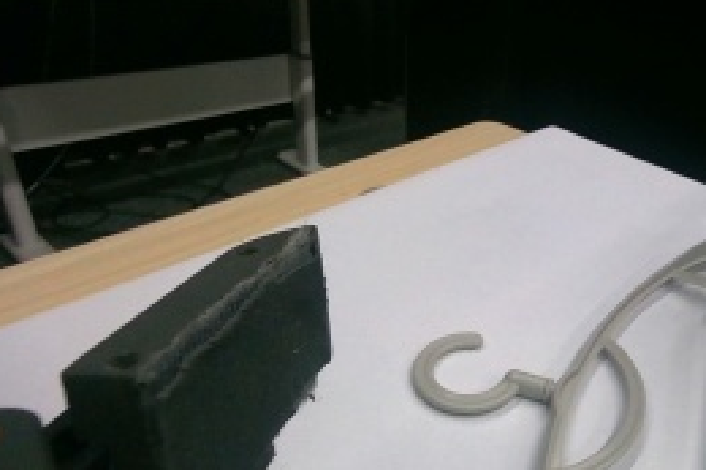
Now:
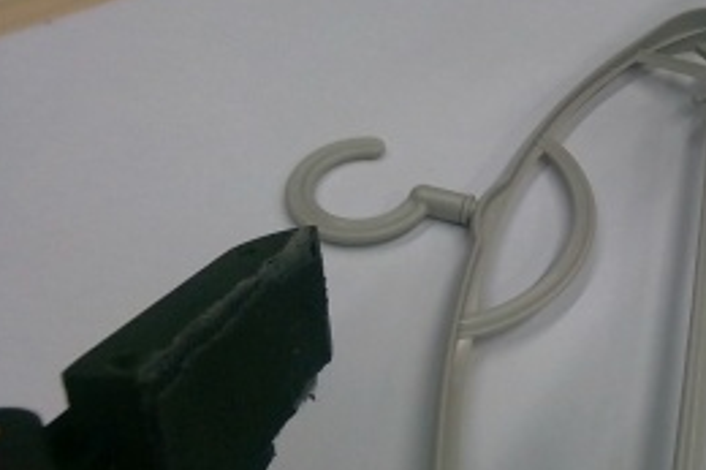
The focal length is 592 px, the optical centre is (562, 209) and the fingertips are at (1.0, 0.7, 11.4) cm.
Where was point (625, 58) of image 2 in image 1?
[663, 275]
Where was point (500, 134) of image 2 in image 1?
[569, 332]
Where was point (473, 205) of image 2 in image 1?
[553, 386]
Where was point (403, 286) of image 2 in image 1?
[502, 449]
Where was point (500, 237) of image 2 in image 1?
[574, 412]
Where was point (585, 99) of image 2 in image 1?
[632, 306]
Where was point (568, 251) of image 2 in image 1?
[626, 424]
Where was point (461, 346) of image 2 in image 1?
out of view
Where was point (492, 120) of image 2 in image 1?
[562, 321]
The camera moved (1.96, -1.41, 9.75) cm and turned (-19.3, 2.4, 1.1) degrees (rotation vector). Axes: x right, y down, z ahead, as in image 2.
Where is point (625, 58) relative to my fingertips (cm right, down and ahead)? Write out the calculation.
Match in image 1: (663, 275)
Lens distortion: small, but the parallax is too slight for a reliable depth
Depth ~ 36.0 cm
Right of the camera = (x - centre x) * depth / focal length = (625 - 562) * 36.0 / 592 = 3.8 cm
Down from the camera = (y - centre y) * depth / focal length = (58 - 209) * 36.0 / 592 = -9.2 cm
From the fingertips = (right, down, depth) - fingertips = (3.8, -9.2, 36.0) - (1.0, 0.7, 11.4) = (2.8, -9.9, 24.6) cm
Between the fingers? no
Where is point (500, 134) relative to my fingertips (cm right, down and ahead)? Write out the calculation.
Match in image 1: (569, 332)
Lens distortion: small
With the camera's turn undone = (569, 332) rotated by (19.3, -2.4, -1.1) degrees = (544, 130)
Shift in x = 544 - 500 = 44 px
Pixels from centre = 544 - 562 = -18 px
Depth = (focal length * move right - pixels from centre * move ahead) / shift = (592 * 1.96 - (-18) * 9.75) / 44 = (1160.32 - (-175.5)) / 44 = 1335.82 / 44 = 30.4 cm
Right of the camera = (x - centre x) * depth / focal length = (500 - 562) * 30.4 / 592 = -3.2 cm
Down from the camera = (y - centre y) * depth / focal length = (134 - 209) * 30.4 / 592 = -3.9 cm
From the fingertips = (right, down, depth) - fingertips = (-3.2, -3.9, 30.4) - (1.0, 0.7, 11.4) = (-4.2, -4.6, 19.0) cm
Between the fingers? no
